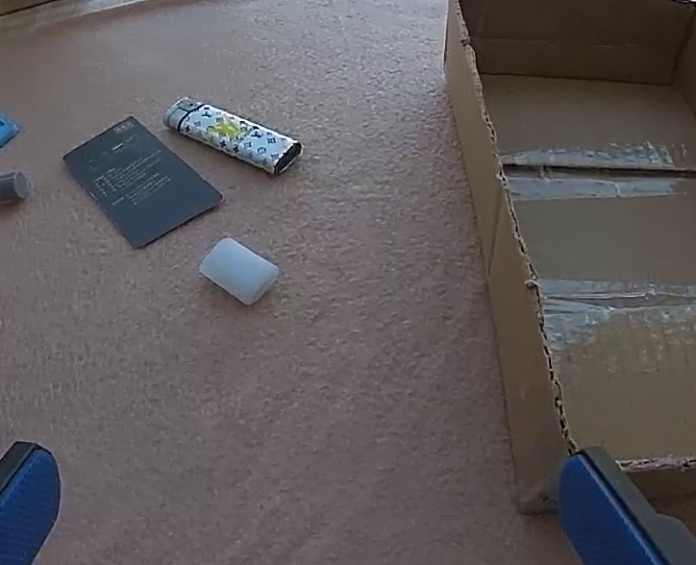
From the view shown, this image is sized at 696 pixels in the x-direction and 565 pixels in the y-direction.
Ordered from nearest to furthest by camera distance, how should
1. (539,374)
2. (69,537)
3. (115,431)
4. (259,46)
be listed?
(539,374) → (69,537) → (115,431) → (259,46)

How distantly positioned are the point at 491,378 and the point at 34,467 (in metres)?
0.184

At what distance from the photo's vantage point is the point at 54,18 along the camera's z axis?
0.414 metres

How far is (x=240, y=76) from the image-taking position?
13.64 inches

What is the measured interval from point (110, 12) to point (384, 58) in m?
0.223

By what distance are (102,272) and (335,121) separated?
149 mm

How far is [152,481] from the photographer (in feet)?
0.698

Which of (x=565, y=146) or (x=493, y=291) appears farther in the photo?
(x=565, y=146)

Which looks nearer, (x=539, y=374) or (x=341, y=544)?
(x=539, y=374)

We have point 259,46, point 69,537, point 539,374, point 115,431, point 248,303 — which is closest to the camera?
point 539,374

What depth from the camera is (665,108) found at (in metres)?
0.317

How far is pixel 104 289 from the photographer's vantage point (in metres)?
0.263

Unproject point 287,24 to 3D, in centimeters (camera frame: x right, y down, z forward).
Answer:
(-3.9, -17.7, 37.8)

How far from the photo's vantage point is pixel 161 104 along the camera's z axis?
335 millimetres

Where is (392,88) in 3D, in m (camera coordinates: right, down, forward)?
(0.027, -0.114, 0.335)

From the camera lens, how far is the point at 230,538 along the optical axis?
0.659 ft

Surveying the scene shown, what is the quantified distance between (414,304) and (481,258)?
40 mm

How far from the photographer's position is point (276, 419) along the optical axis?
0.746ft

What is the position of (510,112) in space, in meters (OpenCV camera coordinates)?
(0.091, -0.093, 0.311)

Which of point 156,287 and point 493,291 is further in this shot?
point 156,287

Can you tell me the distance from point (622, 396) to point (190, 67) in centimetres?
31.2

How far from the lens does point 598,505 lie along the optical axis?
3.54 inches

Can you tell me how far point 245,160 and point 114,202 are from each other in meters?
0.072
